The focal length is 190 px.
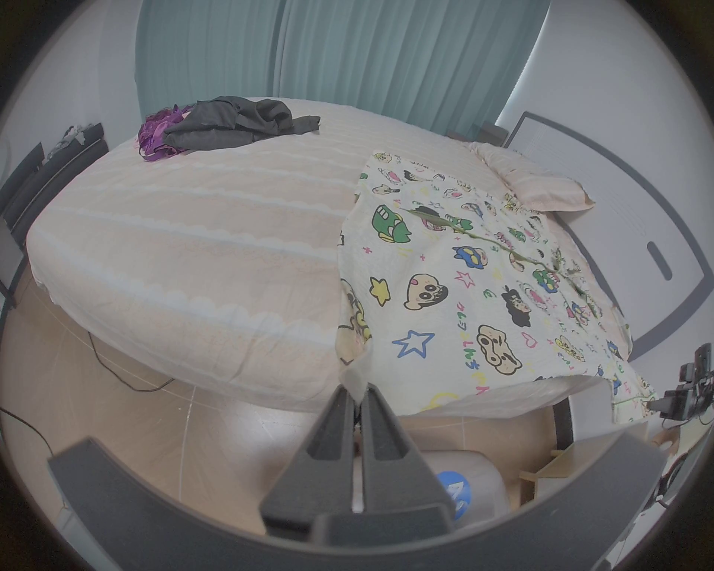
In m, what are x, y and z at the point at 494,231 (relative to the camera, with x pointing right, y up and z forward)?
(0.216, 0.085, 0.255)

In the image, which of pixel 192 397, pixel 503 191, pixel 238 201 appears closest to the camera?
pixel 238 201

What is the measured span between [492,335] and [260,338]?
192mm

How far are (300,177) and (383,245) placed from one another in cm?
18.0

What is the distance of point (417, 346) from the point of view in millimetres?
130

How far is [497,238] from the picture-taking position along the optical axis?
0.793 feet

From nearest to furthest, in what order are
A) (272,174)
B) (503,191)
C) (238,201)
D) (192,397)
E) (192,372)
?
(192,372), (238,201), (272,174), (192,397), (503,191)

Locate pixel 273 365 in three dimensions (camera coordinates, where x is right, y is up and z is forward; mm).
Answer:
(-64, -61, 135)

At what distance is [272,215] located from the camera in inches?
7.84

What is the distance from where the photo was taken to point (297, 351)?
137mm

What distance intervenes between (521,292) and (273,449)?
1.971ft

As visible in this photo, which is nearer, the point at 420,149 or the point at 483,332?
the point at 483,332

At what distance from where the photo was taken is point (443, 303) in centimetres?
15.4

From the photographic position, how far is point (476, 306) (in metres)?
0.159

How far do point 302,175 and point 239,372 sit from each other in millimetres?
270

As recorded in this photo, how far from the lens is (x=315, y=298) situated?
0.501 ft

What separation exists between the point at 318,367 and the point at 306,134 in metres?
0.522

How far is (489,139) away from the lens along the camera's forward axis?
3.617 ft

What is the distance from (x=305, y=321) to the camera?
14.3 cm

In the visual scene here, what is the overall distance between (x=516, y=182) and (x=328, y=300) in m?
0.874

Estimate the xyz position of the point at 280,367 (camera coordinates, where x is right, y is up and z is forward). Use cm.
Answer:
(-5.8, -6.3, 13.6)

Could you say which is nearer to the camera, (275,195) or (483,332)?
(483,332)

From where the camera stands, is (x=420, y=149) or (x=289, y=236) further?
(x=420, y=149)
